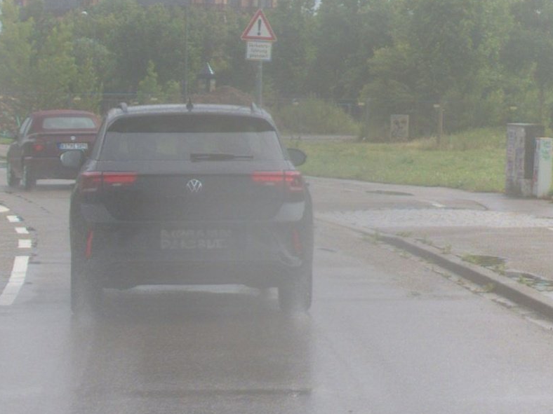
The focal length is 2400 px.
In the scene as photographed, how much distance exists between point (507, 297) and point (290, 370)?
134 inches

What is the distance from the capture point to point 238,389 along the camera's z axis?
16.6m

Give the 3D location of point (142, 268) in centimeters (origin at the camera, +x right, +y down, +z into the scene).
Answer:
(-92, 42, 1659)

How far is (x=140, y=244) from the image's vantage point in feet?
54.5

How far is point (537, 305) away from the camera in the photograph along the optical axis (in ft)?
61.0

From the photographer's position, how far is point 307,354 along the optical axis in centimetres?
1670

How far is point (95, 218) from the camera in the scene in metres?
16.5

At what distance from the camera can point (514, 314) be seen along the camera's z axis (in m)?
17.6

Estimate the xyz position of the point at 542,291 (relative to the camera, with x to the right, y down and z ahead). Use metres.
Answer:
(2.08, 0.65, 18.78)

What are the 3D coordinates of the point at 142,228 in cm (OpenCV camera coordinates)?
(-92, 14, 1658)

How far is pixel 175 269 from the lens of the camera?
16526 millimetres

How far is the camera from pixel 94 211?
16582mm

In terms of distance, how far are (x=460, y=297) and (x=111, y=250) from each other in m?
3.74

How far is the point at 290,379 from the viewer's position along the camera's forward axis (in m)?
16.7
